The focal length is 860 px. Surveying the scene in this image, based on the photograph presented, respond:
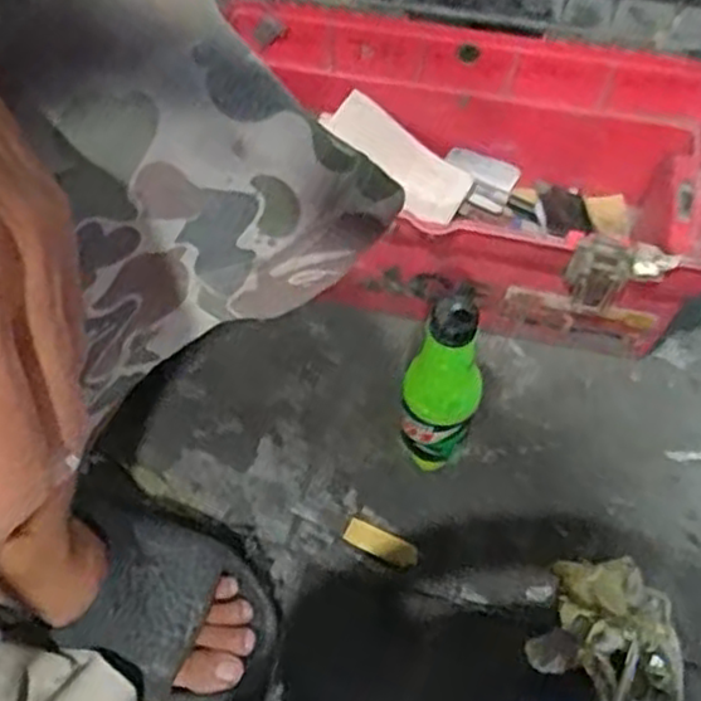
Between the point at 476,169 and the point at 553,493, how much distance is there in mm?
317

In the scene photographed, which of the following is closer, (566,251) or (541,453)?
(566,251)

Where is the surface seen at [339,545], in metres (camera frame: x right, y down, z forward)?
(-0.009, 0.151, 0.669)

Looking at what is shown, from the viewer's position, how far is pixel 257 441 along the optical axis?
71.0cm

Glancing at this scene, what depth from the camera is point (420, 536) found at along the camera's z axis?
2.184ft

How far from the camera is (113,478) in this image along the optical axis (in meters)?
0.696

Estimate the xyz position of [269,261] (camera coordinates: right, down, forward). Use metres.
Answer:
(-0.026, -0.029, 0.272)

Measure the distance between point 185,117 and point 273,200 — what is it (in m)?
0.036

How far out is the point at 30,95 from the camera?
0.726 ft

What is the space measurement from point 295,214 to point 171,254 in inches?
1.94

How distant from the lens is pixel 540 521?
67.2 cm

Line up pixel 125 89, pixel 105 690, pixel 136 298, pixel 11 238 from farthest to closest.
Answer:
pixel 105 690
pixel 136 298
pixel 125 89
pixel 11 238

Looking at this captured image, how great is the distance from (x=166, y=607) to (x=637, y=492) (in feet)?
1.225

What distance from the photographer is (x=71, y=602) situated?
1.779 feet

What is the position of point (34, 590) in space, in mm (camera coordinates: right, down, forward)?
(-196, 149, 530)

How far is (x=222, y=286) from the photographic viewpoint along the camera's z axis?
294mm

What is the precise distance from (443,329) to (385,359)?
204mm

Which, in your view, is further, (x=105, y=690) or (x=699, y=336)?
(x=699, y=336)

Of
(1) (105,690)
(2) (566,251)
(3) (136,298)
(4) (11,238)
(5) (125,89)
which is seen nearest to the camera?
(4) (11,238)

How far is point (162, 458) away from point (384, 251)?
24.8 cm

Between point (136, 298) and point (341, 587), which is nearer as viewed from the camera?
point (136, 298)

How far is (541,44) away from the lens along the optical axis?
2.251ft

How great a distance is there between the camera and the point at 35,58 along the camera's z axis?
22.1cm
